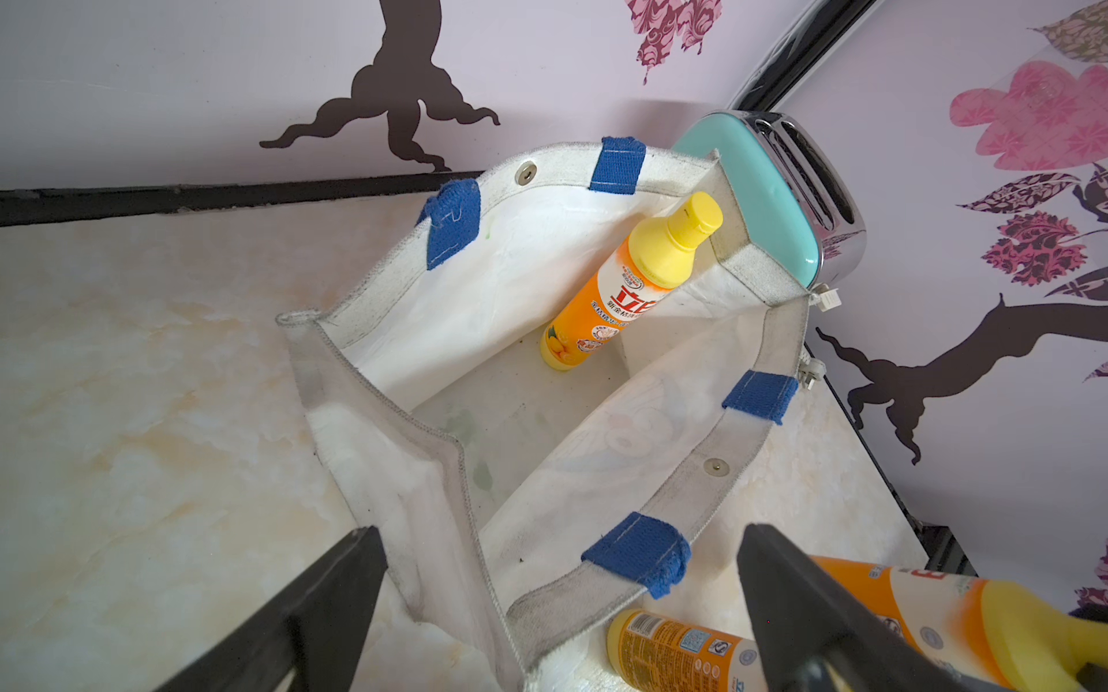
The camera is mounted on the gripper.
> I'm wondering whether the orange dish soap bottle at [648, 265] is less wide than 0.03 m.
no
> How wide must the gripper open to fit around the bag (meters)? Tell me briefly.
About 0.193 m across.
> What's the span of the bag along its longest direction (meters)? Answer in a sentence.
I make the bag about 0.365 m.
